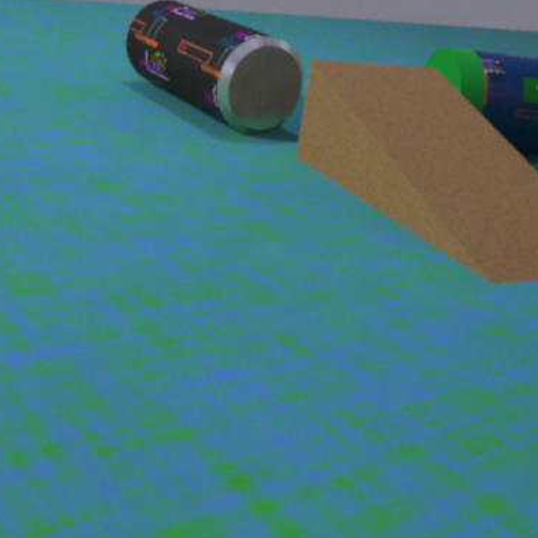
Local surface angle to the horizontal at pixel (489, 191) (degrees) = 17
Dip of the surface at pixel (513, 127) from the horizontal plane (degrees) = 74
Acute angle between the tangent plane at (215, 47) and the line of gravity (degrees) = 38
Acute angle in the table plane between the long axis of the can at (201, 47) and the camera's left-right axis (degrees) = 59
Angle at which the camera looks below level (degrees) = 22
